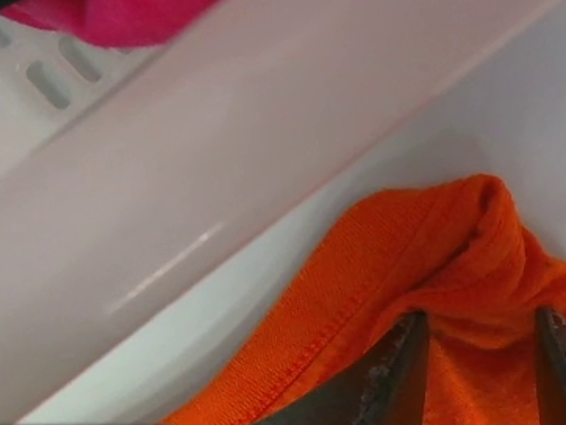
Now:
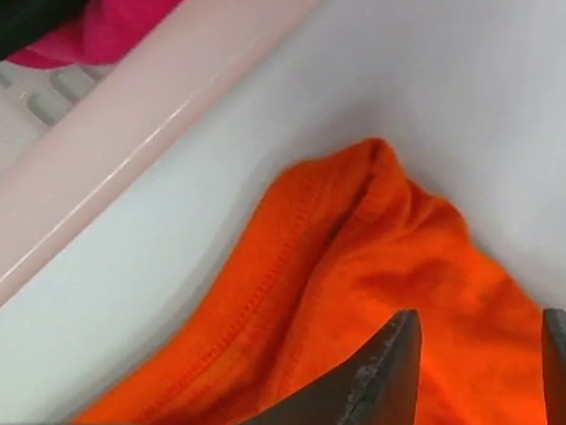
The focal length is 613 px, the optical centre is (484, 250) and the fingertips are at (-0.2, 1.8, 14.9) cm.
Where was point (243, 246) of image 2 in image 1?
[303, 279]
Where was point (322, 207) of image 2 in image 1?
[415, 245]
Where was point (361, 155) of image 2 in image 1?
[471, 191]
